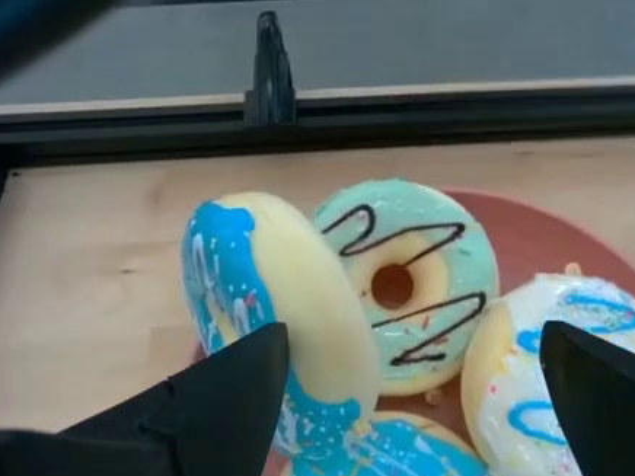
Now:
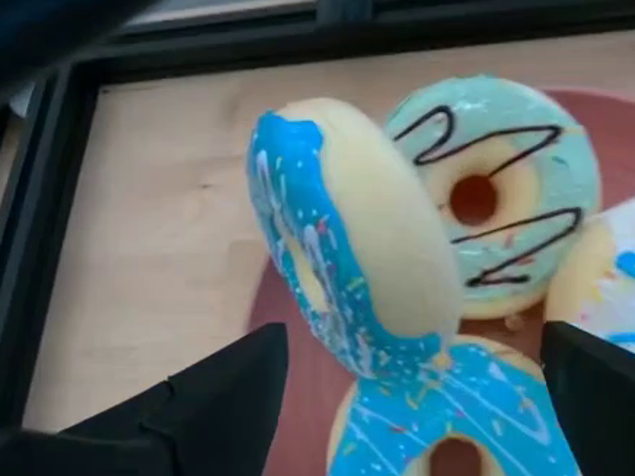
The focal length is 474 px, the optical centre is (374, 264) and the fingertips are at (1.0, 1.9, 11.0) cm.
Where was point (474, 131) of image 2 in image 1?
[391, 227]
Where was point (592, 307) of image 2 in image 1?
[499, 380]
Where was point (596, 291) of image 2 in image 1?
[502, 366]
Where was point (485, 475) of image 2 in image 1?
out of view
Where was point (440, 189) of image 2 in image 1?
[363, 277]
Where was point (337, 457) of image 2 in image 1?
out of view
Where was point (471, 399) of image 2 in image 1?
[400, 473]
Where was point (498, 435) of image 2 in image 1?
out of view
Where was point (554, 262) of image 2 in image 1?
[465, 341]
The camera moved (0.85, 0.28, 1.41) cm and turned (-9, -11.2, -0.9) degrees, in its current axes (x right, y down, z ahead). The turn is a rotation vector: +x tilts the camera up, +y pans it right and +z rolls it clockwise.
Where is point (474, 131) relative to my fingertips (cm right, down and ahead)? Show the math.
In image 1: (391, 227)
Lens distortion: small
With the camera's turn undone = (391, 227) rotated by (9, 11.2, 0.9) degrees = (489, 149)
Disparity in y = 149 - 131 = 18 px
Pixels from centre = 149 - 264 = -115 px
Depth = (focal length * move down - pixels from centre * move ahead) / disparity = (474 * 0.28 - (-115) * 1.41) / 18 = (132.72 - (-162.15)) / 18 = 294.87 / 18 = 16.4 cm
Right of the camera = (x - centre x) * depth / focal length = (474 - 374) * 16.4 / 474 = 3.5 cm
Down from the camera = (y - centre y) * depth / focal length = (131 - 264) * 16.4 / 474 = -4.6 cm
Offset = (right, down, depth) - fingertips = (3.5, -4.6, 16.4) - (1.0, 1.9, 11.0) = (2.5, -6.5, 5.4) cm
Between the fingers? no
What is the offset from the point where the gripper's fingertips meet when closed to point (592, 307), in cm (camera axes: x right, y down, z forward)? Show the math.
In image 1: (499, 380)
Lens distortion: small
With the camera's turn undone = (499, 380) rotated by (9, 11.2, 0.9) degrees = (599, 312)
Disparity in x = 599 - 592 = 7 px, too small to triangulate
Depth by eye: about 13.2 cm
Right of the camera = (x - centre x) * depth / focal length = (592 - 374) * 13.2 / 474 = 6.1 cm
Down from the camera = (y - centre y) * depth / focal length = (307 - 264) * 13.2 / 474 = 1.2 cm
Offset = (right, down, depth) - fingertips = (6.1, 1.2, 13.2) - (1.0, 1.9, 11.0) = (5.1, -0.7, 2.2) cm
Between the fingers? no
